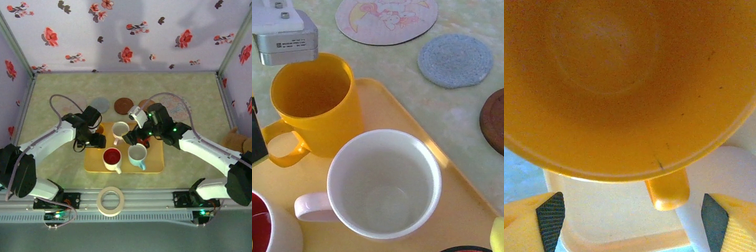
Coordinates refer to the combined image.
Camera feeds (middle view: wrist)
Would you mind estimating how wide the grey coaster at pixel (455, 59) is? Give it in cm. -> roughly 10.6 cm
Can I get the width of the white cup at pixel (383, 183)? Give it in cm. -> roughly 8.0 cm
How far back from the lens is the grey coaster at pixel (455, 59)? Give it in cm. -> roughly 35.2 cm
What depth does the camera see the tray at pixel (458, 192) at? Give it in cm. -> roughly 26.1 cm
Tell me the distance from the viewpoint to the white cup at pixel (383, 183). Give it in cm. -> roughly 26.1 cm
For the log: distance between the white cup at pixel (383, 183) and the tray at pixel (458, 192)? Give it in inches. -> roughly 3.2 in
